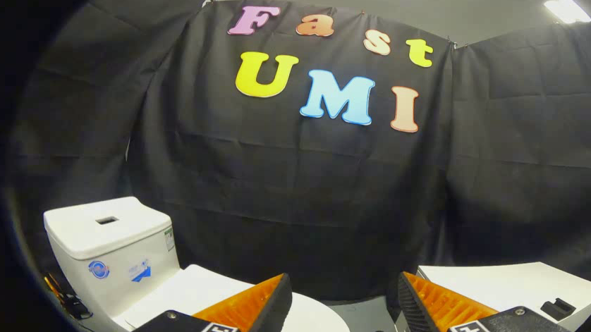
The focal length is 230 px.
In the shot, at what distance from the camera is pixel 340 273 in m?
1.057

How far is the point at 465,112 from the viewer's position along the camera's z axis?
101.8 cm

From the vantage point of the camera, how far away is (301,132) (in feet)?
3.667

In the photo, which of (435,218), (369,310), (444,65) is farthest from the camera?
(444,65)

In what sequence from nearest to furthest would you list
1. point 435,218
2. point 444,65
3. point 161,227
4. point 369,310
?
1. point 161,227
2. point 369,310
3. point 435,218
4. point 444,65

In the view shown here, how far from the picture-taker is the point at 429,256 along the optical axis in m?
1.011

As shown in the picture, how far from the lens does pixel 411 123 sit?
1.157 metres

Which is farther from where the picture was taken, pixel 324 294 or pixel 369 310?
pixel 324 294

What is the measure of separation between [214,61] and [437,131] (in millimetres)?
1374

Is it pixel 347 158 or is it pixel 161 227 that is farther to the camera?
pixel 347 158

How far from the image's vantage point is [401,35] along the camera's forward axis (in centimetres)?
125.4

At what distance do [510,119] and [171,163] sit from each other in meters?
1.706

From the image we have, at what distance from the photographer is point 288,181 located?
1.084 m

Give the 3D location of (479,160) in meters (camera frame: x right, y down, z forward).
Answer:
(0.870, -0.048, 0.848)

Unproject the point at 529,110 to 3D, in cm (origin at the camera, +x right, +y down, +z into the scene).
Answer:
(104.2, -33.9, 61.9)

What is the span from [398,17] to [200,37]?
57.56 inches

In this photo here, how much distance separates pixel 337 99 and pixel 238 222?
0.861 meters

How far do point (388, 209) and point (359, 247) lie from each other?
274mm

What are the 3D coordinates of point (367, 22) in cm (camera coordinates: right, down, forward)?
(41.5, -117.1, 126.0)

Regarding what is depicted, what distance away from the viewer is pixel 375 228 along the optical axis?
1.087 metres

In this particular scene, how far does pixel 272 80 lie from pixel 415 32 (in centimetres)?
115.0

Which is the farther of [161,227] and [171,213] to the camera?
[171,213]

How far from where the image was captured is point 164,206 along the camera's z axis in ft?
3.444
